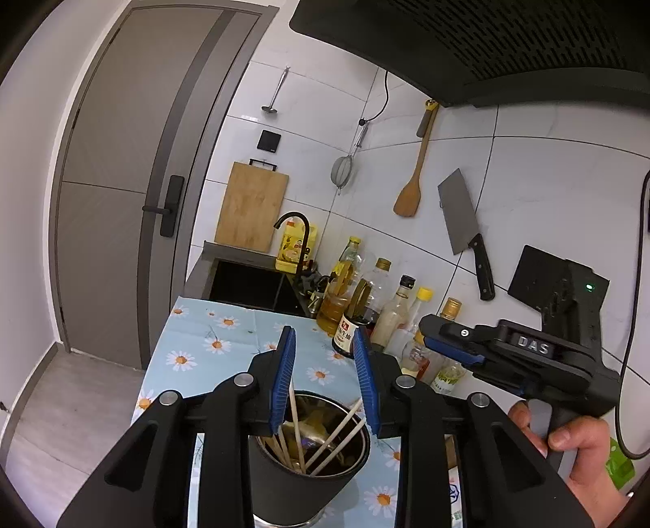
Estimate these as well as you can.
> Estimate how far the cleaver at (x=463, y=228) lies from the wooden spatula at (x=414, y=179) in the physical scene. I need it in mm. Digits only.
242
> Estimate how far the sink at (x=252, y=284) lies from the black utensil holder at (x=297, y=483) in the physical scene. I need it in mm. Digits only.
1001
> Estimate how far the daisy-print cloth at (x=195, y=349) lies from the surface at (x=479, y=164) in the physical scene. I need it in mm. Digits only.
717
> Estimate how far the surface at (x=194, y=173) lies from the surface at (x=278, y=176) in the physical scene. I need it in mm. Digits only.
385
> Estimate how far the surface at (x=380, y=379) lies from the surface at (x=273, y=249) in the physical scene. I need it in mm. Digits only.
1110
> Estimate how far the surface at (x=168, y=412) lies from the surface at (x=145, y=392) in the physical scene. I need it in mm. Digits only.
370
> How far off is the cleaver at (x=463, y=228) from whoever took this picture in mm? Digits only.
452
